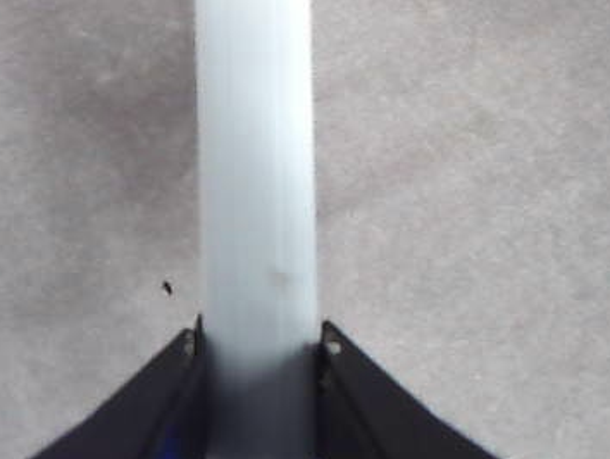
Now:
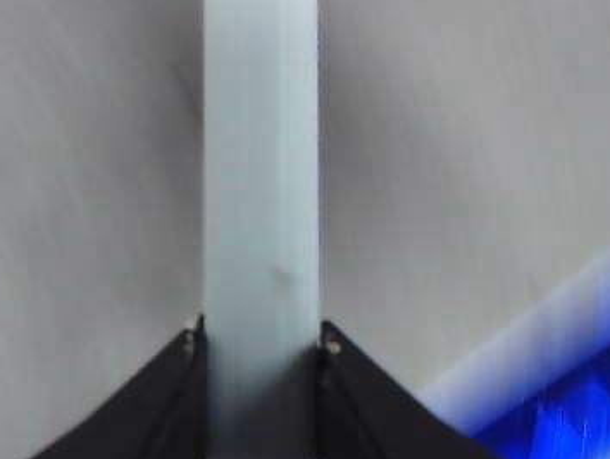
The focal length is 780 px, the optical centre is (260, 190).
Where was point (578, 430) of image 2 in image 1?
out of view
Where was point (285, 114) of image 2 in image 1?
moved
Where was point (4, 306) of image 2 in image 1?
out of view
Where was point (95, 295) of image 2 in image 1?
out of view
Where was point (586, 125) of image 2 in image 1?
[586, 365]
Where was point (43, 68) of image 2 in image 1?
out of view
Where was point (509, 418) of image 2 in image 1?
out of view
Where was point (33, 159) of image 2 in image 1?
out of view
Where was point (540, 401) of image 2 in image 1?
out of view
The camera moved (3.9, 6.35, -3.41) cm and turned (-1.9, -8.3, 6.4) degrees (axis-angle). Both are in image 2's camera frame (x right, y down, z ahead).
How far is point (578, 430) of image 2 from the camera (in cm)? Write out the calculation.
Same point in image 1: out of view, so can't triangulate
Depth by eye ≈ 27.9 cm
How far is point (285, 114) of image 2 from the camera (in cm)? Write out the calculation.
Same point in image 1: it moved, so can't triangulate
Depth by eye ≈ 11.7 cm
